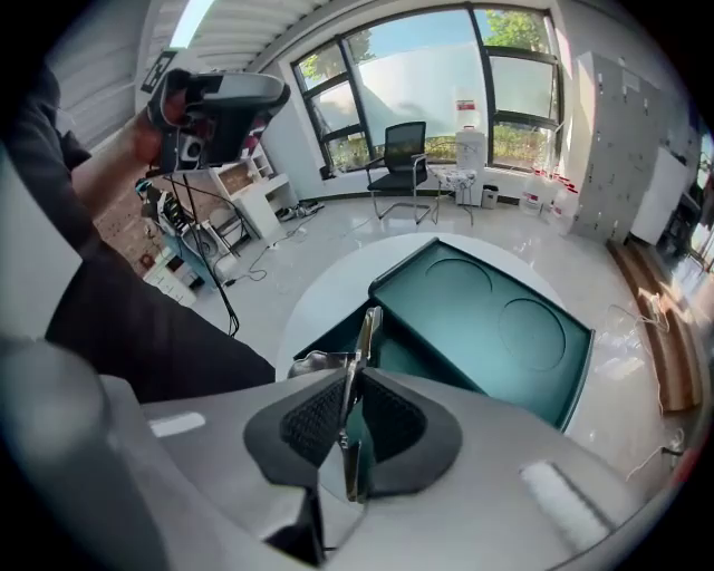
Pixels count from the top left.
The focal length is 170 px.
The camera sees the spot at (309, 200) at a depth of 3054 mm.
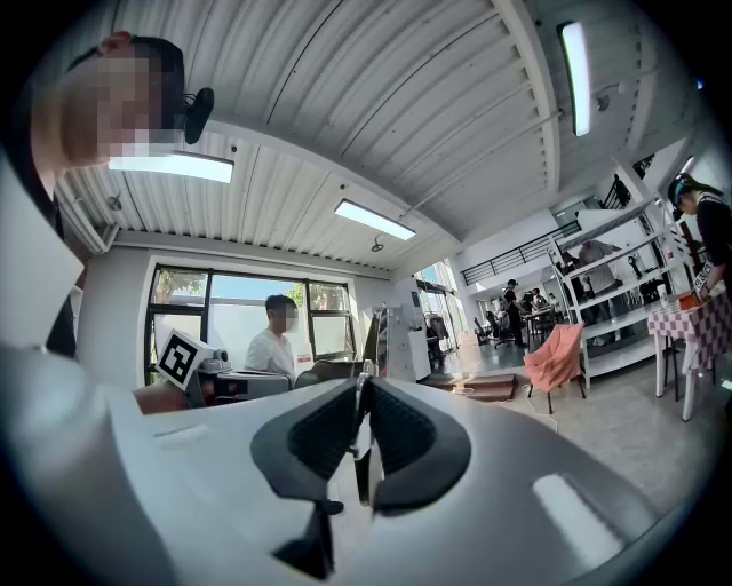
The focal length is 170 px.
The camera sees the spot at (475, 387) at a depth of 2373 mm.
